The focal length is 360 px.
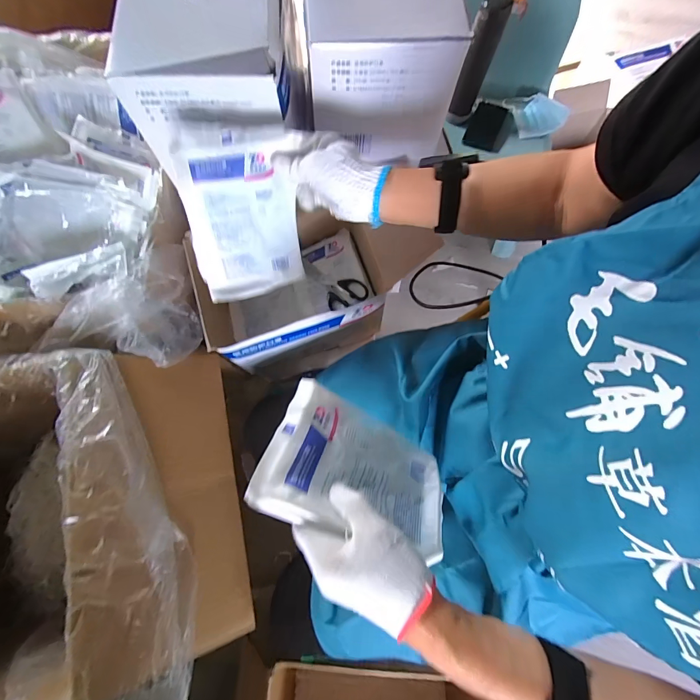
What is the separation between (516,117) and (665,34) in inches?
48.77

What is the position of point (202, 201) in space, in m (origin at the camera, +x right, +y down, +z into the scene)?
(-0.174, -0.176, 0.423)

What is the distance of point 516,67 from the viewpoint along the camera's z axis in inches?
36.26

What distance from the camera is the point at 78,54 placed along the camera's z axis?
0.606 meters

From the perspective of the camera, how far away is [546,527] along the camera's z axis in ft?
0.783

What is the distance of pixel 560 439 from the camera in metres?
0.236

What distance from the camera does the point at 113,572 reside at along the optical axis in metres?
0.413

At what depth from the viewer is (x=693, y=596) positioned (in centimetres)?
17.1

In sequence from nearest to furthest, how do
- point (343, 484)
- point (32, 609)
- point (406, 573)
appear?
point (406, 573) → point (343, 484) → point (32, 609)

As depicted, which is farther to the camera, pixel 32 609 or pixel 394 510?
pixel 32 609

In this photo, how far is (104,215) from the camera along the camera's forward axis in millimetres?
503

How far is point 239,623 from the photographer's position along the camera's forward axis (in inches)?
18.26

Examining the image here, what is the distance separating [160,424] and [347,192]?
40.5 cm

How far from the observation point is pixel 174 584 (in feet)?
1.430

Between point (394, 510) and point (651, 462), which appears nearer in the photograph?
point (651, 462)

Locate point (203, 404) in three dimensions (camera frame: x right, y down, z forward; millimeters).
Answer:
(-227, 85, 553)

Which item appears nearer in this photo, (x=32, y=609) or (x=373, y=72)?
(x=373, y=72)

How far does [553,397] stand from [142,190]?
0.599m

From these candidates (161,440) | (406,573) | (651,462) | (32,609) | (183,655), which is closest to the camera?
(651,462)

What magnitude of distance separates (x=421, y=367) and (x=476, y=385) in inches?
3.46

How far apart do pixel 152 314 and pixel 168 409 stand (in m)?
0.140

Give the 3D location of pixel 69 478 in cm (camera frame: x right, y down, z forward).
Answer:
(-34.1, 15.6, 43.3)

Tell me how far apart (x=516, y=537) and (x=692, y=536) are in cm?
20.4
